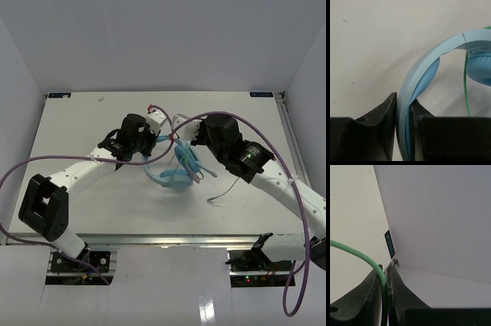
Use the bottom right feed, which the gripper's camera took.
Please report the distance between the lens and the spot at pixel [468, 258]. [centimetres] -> 68
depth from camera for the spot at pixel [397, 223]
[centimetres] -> 71
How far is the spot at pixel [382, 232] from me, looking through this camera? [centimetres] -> 69
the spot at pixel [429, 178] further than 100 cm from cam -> No.
